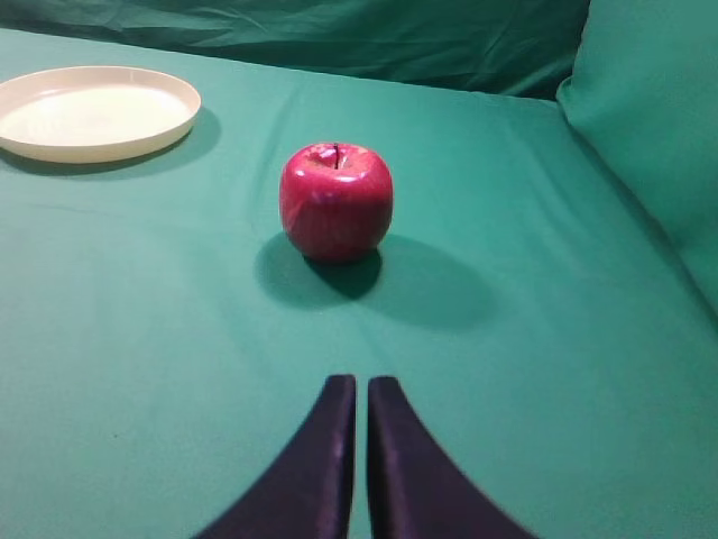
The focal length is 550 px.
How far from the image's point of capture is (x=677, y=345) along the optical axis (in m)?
0.352

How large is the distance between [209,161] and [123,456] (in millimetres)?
283

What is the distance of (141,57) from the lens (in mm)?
650

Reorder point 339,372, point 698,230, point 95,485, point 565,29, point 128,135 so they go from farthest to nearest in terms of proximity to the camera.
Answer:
point 565,29 > point 128,135 > point 698,230 > point 339,372 > point 95,485

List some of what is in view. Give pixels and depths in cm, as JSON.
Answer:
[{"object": "pale yellow plate", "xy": [95, 112], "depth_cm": 51.3}, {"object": "dark red apple", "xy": [334, 201], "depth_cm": 32.7}, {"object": "green cloth wall", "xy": [651, 135], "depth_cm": 44.3}]

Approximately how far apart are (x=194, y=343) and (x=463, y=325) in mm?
160

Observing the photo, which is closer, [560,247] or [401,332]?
[401,332]

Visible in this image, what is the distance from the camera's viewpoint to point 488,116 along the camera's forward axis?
0.633m

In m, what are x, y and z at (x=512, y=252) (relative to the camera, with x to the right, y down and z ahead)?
(0.116, -0.006, 0.415)

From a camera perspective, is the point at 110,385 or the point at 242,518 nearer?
the point at 242,518

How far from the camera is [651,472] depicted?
10.79 inches

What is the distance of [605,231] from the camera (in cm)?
45.5

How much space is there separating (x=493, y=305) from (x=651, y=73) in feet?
0.815

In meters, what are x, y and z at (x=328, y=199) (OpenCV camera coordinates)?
(-0.017, -0.036, 0.327)

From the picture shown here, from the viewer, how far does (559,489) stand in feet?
0.853

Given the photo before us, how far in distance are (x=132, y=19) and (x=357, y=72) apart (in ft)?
0.917

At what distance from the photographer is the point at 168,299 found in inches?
12.99

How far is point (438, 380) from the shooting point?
0.305m
